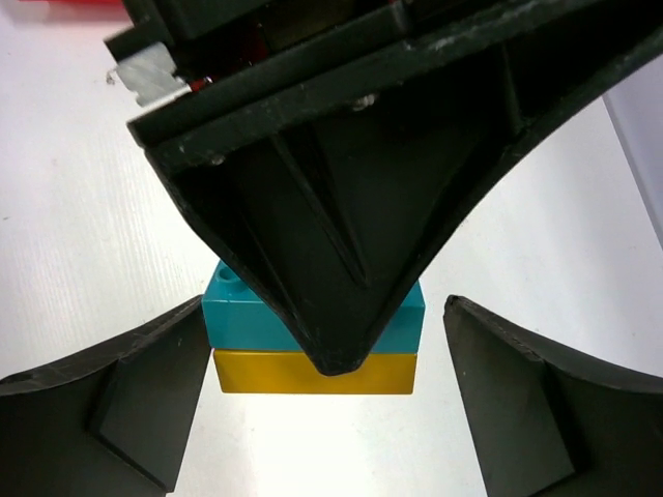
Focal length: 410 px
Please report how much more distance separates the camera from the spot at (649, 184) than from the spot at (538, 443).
Along the viewing axis, the spot at (649, 184) lies beyond the spot at (538, 443) by 42.4 cm.
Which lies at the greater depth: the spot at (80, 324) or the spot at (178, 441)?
For the spot at (80, 324) versus the spot at (178, 441), the deeper object is the spot at (80, 324).
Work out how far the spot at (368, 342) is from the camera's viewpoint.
The estimated depth of the spot at (368, 342) from the camera is 10.0 cm.
